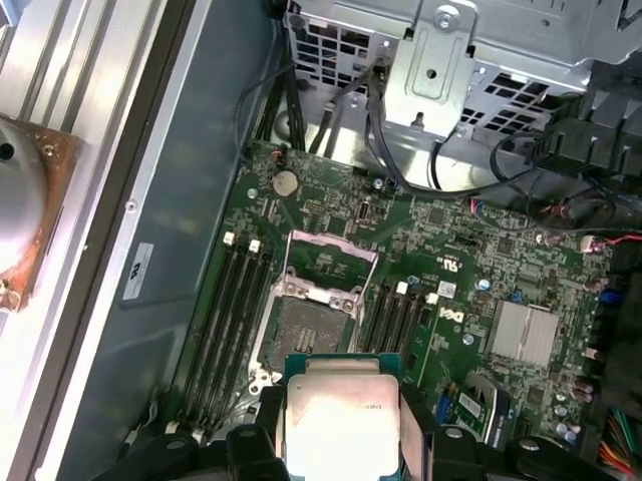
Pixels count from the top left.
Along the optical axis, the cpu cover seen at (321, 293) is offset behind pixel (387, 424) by 16.0 cm.
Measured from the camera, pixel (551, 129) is 25.4 cm away.
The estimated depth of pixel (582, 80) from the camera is 24.2 cm.
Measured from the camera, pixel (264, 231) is 31.6 cm away.
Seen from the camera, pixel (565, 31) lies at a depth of 24.1 cm.
